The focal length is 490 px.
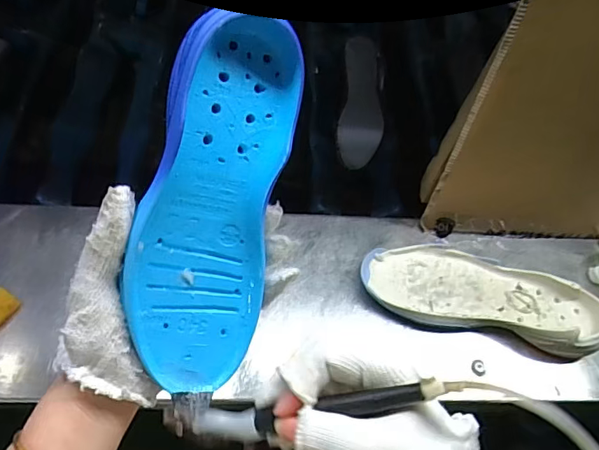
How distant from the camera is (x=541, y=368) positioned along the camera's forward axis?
578 mm

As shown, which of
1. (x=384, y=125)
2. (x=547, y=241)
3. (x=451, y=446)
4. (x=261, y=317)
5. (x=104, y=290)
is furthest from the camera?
(x=384, y=125)

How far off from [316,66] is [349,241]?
0.392m

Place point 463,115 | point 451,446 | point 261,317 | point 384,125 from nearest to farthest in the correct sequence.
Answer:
1. point 451,446
2. point 463,115
3. point 261,317
4. point 384,125

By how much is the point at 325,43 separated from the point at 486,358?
0.616 m

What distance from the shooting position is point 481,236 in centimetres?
67.2

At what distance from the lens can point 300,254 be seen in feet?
2.042

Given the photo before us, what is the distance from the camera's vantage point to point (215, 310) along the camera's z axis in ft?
1.079

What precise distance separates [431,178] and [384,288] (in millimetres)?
146

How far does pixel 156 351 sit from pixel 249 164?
0.131 meters

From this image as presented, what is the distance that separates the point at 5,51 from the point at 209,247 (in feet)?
2.182

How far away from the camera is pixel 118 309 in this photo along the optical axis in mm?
300

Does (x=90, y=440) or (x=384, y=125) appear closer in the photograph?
(x=90, y=440)

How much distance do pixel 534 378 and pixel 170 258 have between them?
463 millimetres

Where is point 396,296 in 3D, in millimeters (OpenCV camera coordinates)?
(115, 85, 589)

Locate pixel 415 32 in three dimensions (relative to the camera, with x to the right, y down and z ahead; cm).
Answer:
(22.5, -37.4, 96.1)

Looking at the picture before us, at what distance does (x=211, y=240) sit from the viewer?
320mm

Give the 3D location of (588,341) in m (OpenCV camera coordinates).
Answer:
(0.325, 0.131, 0.557)

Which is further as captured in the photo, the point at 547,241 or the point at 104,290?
the point at 547,241

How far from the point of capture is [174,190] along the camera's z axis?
11.79 inches

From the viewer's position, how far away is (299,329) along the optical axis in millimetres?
577

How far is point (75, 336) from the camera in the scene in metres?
0.289

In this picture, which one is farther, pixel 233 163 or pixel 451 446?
pixel 233 163
